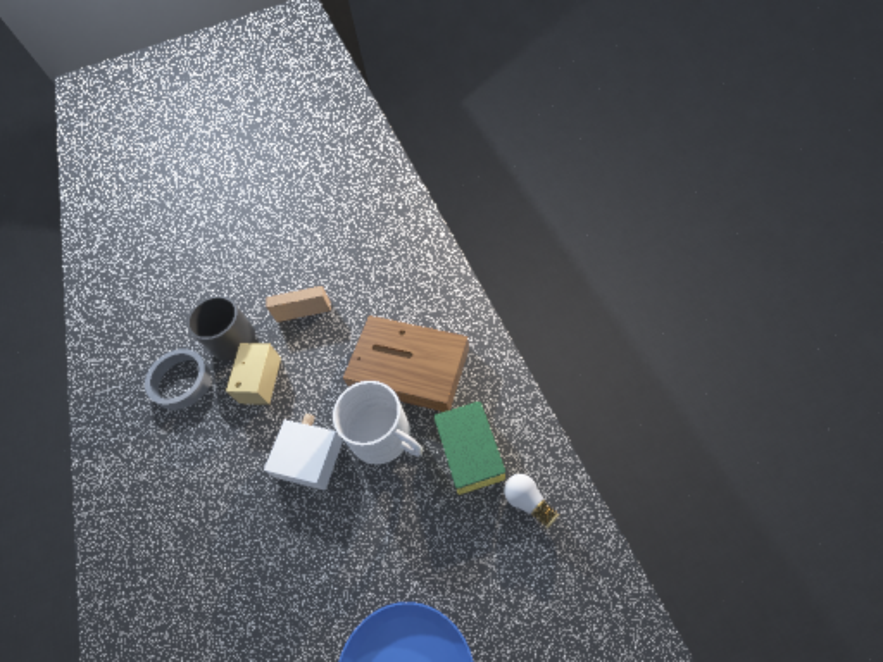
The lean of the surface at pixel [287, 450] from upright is 90°.
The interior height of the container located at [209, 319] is 0.068m.
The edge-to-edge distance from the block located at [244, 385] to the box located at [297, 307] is 0.065m.
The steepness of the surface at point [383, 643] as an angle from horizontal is 0°.
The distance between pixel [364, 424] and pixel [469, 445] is 0.162m.
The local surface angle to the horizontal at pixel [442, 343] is 0°.
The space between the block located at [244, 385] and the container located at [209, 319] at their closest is 0.012m.
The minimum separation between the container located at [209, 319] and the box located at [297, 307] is 0.036m.
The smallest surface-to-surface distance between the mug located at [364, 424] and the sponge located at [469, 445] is 0.027m.
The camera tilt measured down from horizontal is 60°.
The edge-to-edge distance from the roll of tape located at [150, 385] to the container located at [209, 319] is 0.014m.
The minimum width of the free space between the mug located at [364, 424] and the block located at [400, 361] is 0.011m.
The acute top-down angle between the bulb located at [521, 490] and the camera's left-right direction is 46°.
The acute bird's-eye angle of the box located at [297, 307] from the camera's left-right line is 10°.
